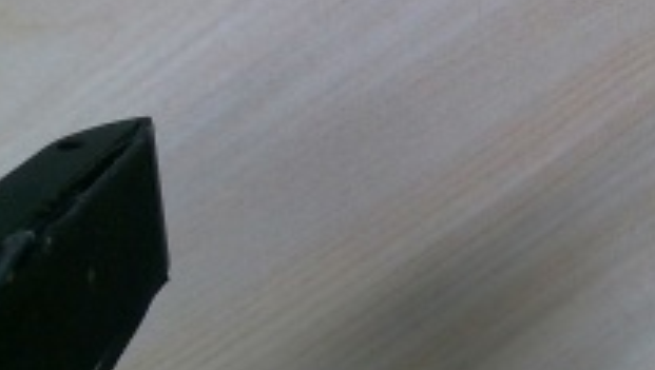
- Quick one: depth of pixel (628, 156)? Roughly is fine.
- 15 centimetres
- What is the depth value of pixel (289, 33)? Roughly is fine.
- 16 centimetres
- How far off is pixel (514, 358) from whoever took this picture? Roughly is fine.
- 14 centimetres
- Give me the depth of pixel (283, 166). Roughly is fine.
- 16 centimetres
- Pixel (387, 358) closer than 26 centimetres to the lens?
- Yes
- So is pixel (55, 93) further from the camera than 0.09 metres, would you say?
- Yes
